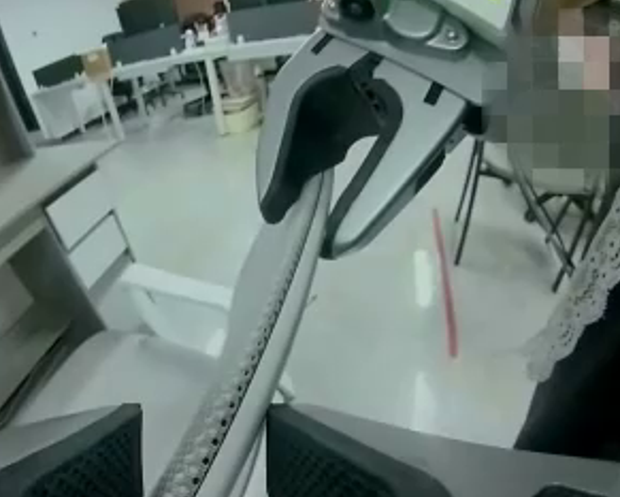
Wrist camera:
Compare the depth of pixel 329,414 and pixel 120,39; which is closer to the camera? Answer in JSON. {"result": "pixel 329,414"}
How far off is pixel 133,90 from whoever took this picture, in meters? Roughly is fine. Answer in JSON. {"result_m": 3.0}
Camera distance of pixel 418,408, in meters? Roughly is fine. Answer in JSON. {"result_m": 0.9}
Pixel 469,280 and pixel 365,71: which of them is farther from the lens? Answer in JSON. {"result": "pixel 469,280"}
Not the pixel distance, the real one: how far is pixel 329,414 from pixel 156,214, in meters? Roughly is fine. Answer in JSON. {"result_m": 1.9}
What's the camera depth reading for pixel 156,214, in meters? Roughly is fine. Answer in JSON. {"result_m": 1.7}
